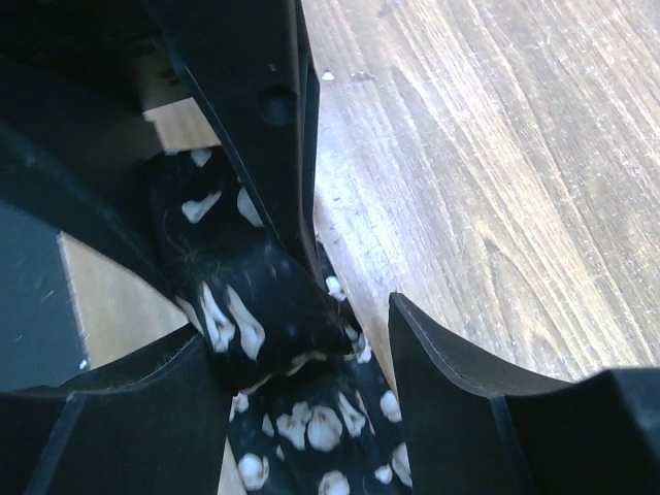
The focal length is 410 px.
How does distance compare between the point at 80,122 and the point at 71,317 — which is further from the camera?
the point at 71,317

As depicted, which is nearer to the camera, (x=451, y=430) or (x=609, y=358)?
(x=451, y=430)

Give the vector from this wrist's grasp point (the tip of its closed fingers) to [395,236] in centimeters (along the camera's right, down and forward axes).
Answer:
(3.4, -2.5, 3.5)

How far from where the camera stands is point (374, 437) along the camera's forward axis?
15.4cm

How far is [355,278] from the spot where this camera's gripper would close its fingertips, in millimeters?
35

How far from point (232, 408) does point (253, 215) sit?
0.291 ft

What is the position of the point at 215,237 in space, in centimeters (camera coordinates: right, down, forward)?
(-3.2, -0.3, 11.0)

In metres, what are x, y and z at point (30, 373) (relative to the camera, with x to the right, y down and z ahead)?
(-0.131, 0.054, 0.173)

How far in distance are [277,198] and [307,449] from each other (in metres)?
0.102

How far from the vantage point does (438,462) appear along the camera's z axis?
3.19 inches

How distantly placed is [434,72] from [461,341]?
155mm

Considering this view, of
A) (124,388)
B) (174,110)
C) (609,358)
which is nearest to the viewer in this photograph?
(124,388)

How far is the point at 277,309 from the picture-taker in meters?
0.109

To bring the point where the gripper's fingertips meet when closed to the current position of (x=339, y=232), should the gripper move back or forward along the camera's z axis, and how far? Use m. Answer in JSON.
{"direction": "forward", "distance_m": 0.035}

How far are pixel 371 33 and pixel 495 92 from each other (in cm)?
7.0

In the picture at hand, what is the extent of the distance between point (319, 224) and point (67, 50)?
0.382 ft

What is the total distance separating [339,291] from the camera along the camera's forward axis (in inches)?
7.01

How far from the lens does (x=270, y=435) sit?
0.512ft

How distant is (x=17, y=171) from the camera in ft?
0.260

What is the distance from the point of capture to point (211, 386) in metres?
0.106

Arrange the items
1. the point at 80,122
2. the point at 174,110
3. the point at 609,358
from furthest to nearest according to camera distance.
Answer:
the point at 174,110 > the point at 609,358 > the point at 80,122

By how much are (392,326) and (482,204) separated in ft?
0.267

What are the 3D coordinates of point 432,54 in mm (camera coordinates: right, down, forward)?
(51, -100, 205)

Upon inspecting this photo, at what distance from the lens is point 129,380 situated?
0.075m

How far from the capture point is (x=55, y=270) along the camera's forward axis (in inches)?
7.20

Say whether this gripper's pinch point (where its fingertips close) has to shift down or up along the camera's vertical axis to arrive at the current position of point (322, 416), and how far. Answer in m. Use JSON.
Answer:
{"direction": "down", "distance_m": 0.044}

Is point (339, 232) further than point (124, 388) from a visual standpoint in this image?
Yes
